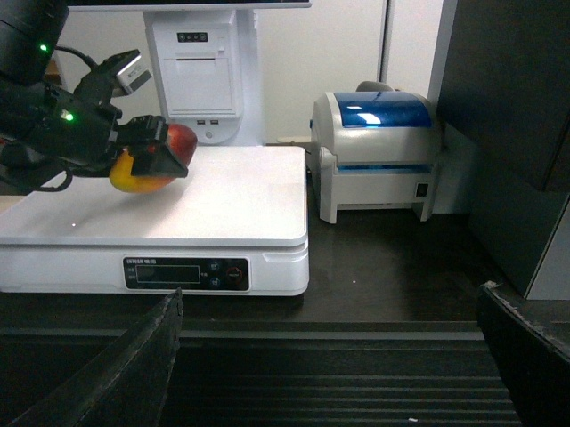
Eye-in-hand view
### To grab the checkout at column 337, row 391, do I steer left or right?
right

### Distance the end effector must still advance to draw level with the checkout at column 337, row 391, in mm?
193

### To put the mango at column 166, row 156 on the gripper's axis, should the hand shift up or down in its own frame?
down

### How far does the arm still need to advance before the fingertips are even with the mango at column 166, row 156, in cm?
26.9

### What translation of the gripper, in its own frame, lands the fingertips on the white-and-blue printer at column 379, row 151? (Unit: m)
0.104 to the right, then 0.097 down, then 0.405 forward

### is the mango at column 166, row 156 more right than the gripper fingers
No.

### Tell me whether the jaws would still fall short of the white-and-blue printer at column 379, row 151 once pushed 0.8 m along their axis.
No.

